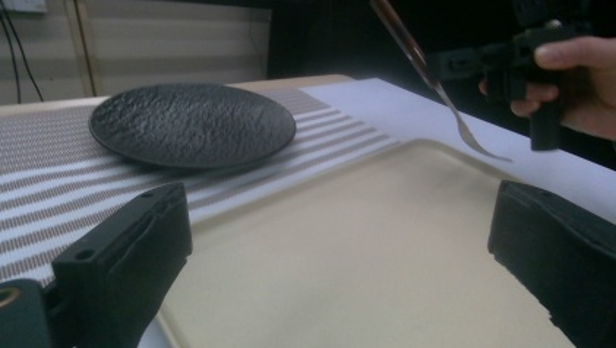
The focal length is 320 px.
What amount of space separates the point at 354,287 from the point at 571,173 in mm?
407

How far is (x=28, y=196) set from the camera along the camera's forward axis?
9.33 inches

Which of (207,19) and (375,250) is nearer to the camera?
(375,250)

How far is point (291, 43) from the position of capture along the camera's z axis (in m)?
1.564

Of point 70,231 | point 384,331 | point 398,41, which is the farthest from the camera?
point 398,41

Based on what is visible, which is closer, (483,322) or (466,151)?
(483,322)

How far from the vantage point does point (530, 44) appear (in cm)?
25.6

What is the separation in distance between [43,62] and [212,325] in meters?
1.444

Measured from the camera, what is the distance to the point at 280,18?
5.135 feet

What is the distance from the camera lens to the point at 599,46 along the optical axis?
0.250 m

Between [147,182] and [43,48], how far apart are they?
4.231 feet

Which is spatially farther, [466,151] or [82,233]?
[466,151]

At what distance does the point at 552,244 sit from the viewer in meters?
0.070

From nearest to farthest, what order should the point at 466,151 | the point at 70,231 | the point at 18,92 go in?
the point at 70,231, the point at 466,151, the point at 18,92

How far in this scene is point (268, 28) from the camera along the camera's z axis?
1753mm

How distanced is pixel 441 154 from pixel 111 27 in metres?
1.414

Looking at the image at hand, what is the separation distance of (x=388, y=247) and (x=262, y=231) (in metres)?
0.100

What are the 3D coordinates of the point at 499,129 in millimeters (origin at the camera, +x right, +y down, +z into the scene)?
(330, -77, 544)

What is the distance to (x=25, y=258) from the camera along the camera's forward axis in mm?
194

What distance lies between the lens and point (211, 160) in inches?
11.50

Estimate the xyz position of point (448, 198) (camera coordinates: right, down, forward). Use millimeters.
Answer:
(145, 25, 327)

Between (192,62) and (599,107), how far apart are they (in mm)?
1600

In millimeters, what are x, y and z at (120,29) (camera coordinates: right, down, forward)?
(-773, -595, 1300)
